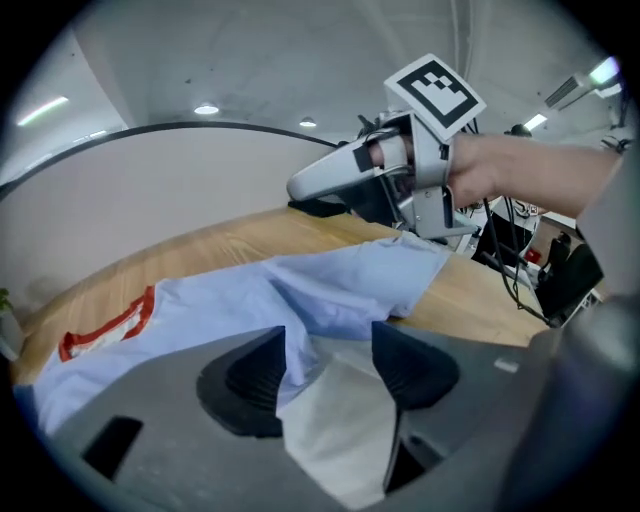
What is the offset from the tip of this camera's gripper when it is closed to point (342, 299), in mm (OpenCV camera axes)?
(10, -3, 47)

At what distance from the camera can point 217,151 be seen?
26.9 centimetres

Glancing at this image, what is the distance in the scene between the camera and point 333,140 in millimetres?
4787

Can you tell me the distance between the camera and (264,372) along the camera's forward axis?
0.202 ft

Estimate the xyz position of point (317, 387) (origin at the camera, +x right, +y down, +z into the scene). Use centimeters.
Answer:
(-0.6, 9.4, 8.4)

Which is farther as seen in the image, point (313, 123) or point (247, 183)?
point (313, 123)

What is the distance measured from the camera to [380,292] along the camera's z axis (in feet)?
0.637

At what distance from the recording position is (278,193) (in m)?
0.469

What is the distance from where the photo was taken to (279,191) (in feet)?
1.537

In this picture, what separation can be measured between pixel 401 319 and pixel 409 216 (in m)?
0.117

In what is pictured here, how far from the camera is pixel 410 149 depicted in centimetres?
9.5

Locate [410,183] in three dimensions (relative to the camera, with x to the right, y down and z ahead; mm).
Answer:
(79, -64, 122)

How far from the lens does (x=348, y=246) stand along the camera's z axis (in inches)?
11.90

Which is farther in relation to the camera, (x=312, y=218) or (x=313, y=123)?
(x=313, y=123)

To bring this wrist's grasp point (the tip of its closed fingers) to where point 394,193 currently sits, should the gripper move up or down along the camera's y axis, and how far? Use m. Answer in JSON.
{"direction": "up", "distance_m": 0.114}

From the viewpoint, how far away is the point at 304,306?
149 millimetres

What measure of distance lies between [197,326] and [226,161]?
368 millimetres

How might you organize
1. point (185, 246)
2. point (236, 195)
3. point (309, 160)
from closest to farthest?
point (185, 246)
point (236, 195)
point (309, 160)

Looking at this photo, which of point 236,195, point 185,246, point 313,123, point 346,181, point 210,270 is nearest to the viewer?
point 346,181

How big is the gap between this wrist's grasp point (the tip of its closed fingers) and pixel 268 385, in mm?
64

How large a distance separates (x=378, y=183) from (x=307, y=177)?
2.82 inches

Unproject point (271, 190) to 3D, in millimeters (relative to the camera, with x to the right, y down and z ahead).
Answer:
(-171, -197, 443)

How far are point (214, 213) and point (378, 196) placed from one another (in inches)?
15.19

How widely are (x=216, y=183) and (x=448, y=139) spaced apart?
16.91 inches

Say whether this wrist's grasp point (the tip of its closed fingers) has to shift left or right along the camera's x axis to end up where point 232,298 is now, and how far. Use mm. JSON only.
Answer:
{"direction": "left", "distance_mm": 110}

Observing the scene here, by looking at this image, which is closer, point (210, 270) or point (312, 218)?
point (210, 270)

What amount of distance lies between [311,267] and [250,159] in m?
0.349
